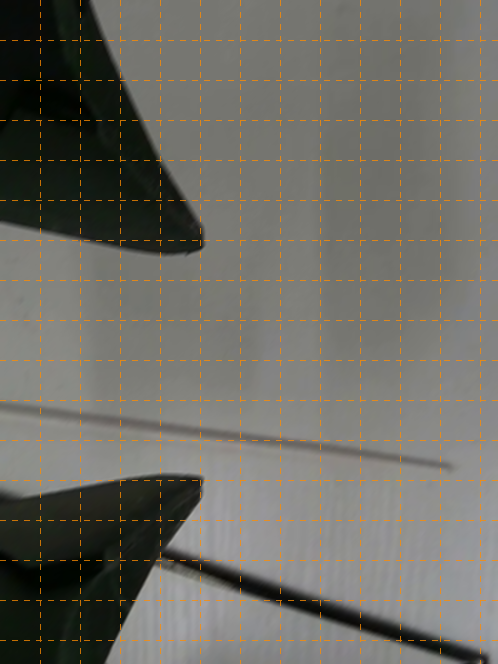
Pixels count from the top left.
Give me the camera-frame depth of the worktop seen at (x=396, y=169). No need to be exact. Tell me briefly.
It's 198 mm away.
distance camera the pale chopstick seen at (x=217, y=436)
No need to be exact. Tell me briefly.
I'd say 210 mm.
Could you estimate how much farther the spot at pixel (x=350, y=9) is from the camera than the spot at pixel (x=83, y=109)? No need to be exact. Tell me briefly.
It's 130 mm deeper.
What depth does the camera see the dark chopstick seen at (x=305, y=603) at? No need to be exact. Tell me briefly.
Around 192 mm.
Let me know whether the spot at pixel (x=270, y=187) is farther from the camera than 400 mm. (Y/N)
N.
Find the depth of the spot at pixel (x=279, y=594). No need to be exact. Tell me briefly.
196 mm from the camera.
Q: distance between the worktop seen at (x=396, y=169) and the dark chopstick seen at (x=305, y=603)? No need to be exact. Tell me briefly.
approx 148 mm
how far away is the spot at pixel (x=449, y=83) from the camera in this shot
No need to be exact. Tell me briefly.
195 mm.
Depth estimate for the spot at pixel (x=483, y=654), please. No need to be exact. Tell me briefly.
Maybe 172 mm.
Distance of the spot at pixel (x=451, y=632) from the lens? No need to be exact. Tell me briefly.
The camera is 176 mm from the spot at pixel (x=451, y=632).
